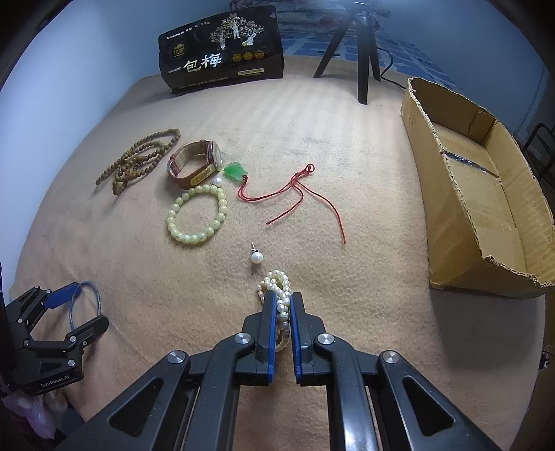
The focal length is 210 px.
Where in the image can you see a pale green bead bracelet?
[198,215]

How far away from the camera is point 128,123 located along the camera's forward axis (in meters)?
0.307

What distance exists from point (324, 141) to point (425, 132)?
0.351 feet

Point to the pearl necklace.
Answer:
(278,291)

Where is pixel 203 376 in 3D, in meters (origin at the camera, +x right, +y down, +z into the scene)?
(-0.024, 0.042, 0.054)

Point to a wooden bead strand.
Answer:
(139, 160)

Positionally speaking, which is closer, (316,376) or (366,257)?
(316,376)

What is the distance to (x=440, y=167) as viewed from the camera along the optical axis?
11.5 cm

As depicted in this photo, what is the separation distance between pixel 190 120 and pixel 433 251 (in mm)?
337

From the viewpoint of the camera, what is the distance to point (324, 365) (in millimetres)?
66

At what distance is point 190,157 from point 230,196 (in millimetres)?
86

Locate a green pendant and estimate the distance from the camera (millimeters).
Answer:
(235, 171), 197 millimeters

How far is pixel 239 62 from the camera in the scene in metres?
0.273

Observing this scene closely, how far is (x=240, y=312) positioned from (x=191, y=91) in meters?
0.419

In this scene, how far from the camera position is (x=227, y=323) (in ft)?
0.456

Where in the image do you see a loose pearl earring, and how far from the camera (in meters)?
[257,257], 0.153 meters

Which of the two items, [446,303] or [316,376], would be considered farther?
[446,303]

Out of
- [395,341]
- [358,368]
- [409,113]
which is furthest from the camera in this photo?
[409,113]

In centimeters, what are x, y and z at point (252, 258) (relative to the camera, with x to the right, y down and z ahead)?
(-2.0, 1.3, 15.5)

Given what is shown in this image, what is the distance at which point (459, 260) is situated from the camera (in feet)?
0.315

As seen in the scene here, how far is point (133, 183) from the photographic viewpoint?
215mm

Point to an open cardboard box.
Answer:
[465, 208]

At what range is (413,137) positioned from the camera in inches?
7.00
